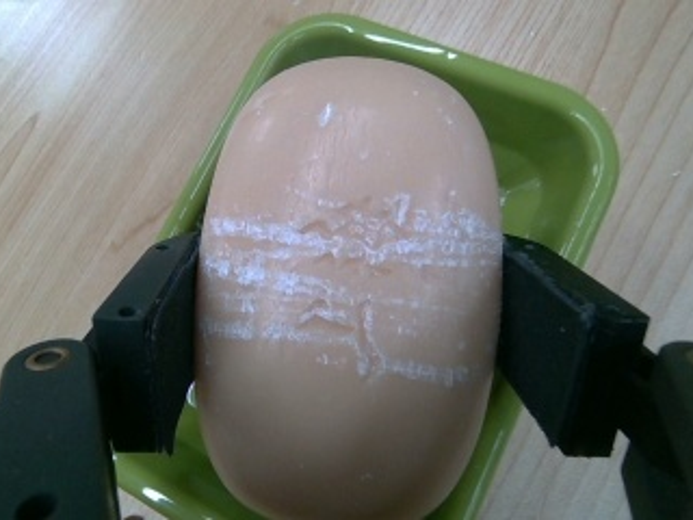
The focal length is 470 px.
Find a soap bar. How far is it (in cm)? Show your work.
Pixel: (349, 280)
Edges: (197, 283), (498, 292)
Span in pixels = √((498 - 197)² + (292 - 283)²) = 301 px
Physical span ≈ 5.3 cm
Distance from the camera = focal length · physical span / span in pixels = 470 · 5.3 / 301 = 8.3 cm
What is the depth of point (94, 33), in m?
0.18
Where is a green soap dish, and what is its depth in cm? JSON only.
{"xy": [548, 131], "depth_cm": 11.2}
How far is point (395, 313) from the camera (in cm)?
7.6
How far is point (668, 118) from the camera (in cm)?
13.9
